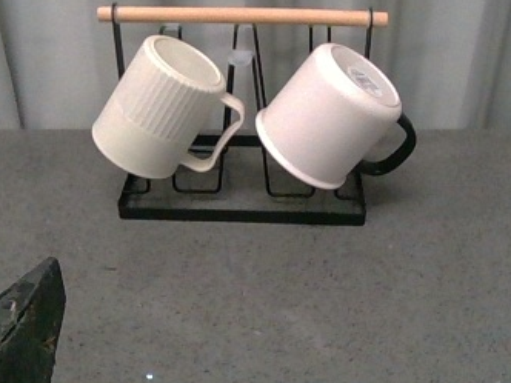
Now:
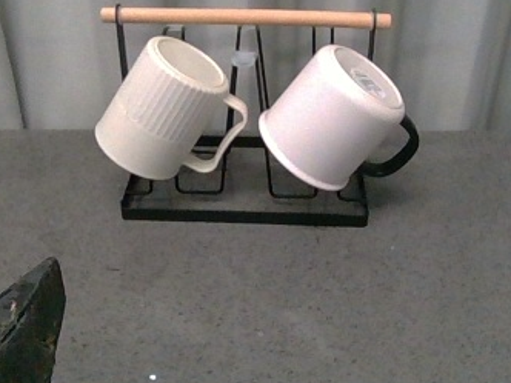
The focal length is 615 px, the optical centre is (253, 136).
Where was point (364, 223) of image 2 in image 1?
[361, 222]
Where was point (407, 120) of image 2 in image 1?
[404, 119]
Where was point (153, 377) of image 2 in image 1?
[149, 376]
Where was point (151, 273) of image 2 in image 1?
[148, 272]
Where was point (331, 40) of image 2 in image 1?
[328, 39]
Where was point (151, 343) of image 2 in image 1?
[148, 342]
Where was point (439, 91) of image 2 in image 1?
[437, 89]
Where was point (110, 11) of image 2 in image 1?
[106, 10]
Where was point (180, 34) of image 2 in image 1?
[177, 33]
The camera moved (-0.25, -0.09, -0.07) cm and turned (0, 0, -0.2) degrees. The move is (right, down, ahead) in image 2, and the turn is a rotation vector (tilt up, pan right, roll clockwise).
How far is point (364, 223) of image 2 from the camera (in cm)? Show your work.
Match in image 1: (361, 222)
Lens distortion: small
With the camera's turn undone = (361, 222) rotated by (0, 0, 0.2) degrees = (361, 222)
Parallax in x = 361 - 364 = -3 px, too small to triangulate
Estimated depth ≈ 55.7 cm
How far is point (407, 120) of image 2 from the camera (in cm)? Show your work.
Match in image 1: (404, 119)
Lens distortion: small
With the camera's turn undone = (404, 119) rotated by (0, 0, 0.2) degrees = (404, 120)
Parallax in x = 404 - 407 = -3 px, too small to triangulate
Estimated depth ≈ 50.8 cm
